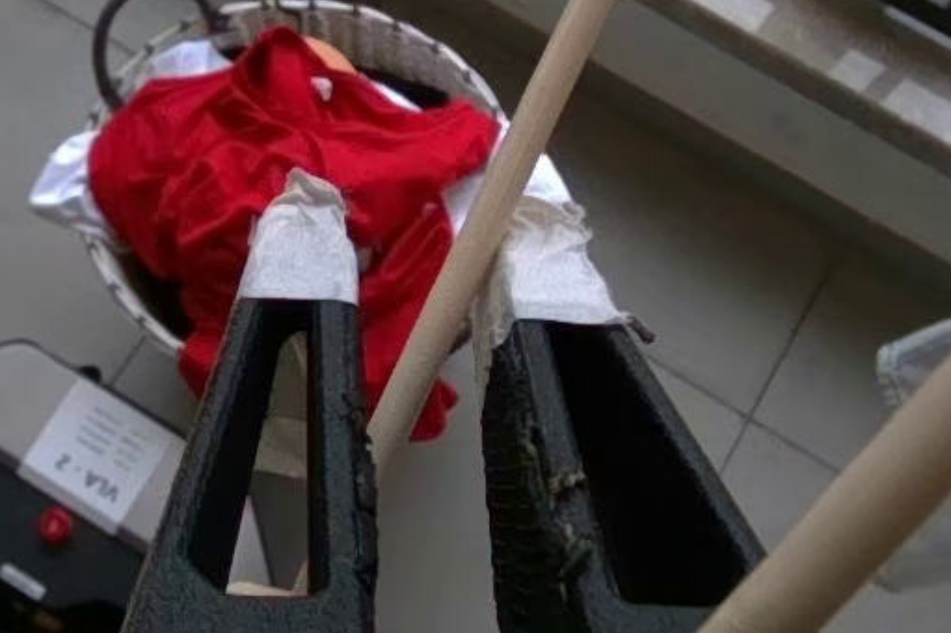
**Question:** On a centred gripper, which side is a bumper pad against the garment near 203,144 least needed, right or left? Return JSON.
**Answer:** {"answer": "right"}

**Question:** Is the garment near 203,144 neither right of the centre nor in the exact middle of the photo? Return JSON.
**Answer:** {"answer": "yes"}

